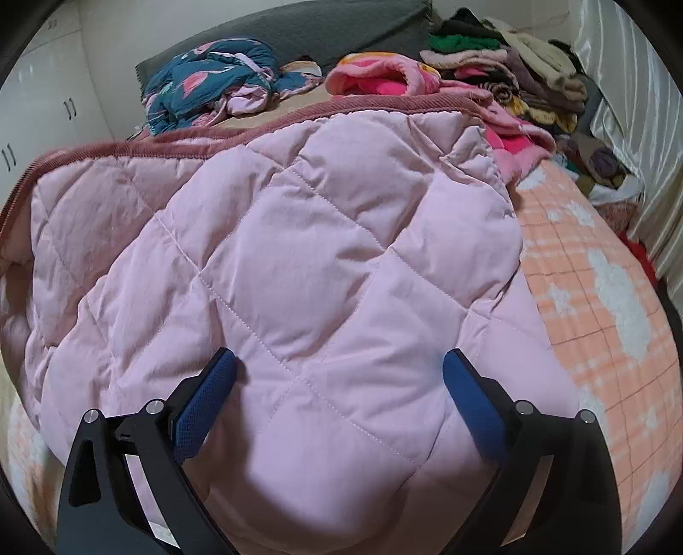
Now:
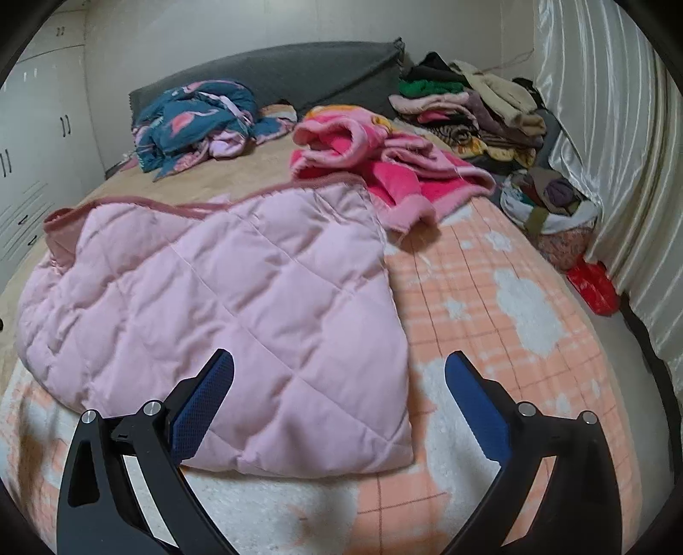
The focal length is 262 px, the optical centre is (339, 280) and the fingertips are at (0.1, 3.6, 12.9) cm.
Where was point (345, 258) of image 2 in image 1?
[478, 252]
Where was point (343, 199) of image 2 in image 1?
[460, 139]
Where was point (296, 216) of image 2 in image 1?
[384, 164]
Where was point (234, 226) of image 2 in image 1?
[265, 179]
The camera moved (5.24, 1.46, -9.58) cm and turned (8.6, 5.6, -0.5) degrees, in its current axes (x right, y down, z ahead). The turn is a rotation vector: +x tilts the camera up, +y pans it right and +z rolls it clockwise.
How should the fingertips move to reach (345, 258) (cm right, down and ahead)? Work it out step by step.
In image 1: (478, 252)
Lens distortion: too large to triangulate
Depth by eye ~ 21.7 cm
Right of the camera = (x - centre x) * depth / focal length = (345 - 339) * 21.7 / 262 = 0.5 cm
Down from the camera = (y - centre y) * depth / focal length = (258 - 280) * 21.7 / 262 = -1.8 cm
Offset = (right, down, depth) - fingertips = (0.5, -1.8, 21.7) - (0.1, 3.6, 12.9) = (0.4, -5.4, 8.8) cm
Between the fingers? no
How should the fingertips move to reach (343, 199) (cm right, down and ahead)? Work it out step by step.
In image 1: (460, 139)
Lens distortion: too large to triangulate
Depth by eye ~ 24.8 cm
Right of the camera ~ 0.3 cm
Down from the camera ~ -7.9 cm
Offset = (right, down, depth) - fingertips = (0.3, -7.9, 24.8) - (0.1, 3.6, 12.9) = (0.2, -11.5, 11.9) cm
Between the fingers? no
